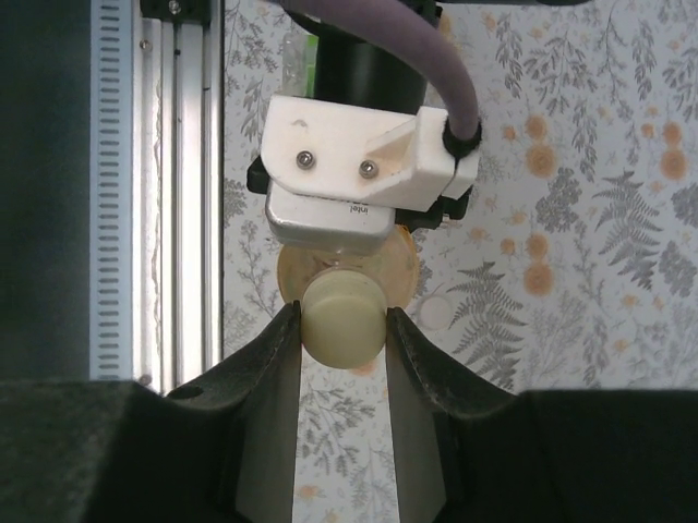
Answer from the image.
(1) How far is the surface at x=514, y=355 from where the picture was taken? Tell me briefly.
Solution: Estimated at 515 millimeters.
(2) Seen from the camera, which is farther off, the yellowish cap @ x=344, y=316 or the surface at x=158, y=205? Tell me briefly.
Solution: I'd go with the surface at x=158, y=205.
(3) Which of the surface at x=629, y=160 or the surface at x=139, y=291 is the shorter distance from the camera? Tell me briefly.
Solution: The surface at x=139, y=291 is closest.
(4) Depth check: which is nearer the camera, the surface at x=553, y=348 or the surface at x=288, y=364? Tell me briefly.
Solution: The surface at x=288, y=364 is closer.
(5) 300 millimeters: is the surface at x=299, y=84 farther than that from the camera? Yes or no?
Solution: yes
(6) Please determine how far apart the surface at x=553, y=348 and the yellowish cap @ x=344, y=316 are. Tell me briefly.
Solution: It comes to 468 millimeters.
